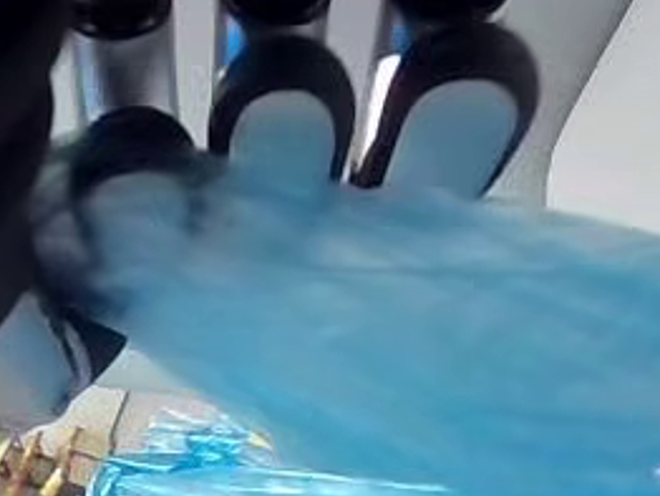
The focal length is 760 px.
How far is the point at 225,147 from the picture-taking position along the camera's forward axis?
0.091 metres

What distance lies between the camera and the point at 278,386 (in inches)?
3.54

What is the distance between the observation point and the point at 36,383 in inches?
3.34

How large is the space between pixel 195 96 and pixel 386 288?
0.065 metres

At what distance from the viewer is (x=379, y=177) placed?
93 mm

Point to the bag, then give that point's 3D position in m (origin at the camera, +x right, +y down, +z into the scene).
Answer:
(527, 426), at (0.021, 0.020, 0.089)

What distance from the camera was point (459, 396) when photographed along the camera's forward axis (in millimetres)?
89

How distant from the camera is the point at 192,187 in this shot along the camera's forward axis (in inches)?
3.46

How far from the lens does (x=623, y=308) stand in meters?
0.093

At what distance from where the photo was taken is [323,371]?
89 mm

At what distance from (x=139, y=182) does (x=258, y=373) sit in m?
0.026

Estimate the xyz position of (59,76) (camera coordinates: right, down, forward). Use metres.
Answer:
(-0.032, -0.021, 0.090)

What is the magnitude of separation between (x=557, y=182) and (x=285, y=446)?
827mm

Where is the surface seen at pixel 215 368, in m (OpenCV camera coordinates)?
(-0.013, 0.014, 0.090)
